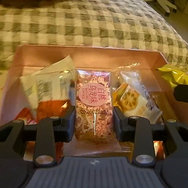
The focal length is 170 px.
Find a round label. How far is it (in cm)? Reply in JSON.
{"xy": [94, 98], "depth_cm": 14.3}
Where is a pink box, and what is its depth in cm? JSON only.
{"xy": [86, 50], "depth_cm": 27.8}
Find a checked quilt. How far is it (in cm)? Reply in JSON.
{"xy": [73, 23], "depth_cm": 28.9}
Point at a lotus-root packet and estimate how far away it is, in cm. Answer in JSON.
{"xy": [134, 98], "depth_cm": 22.1}
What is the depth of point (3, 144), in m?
0.064
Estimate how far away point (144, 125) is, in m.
0.091
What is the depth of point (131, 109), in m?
0.208
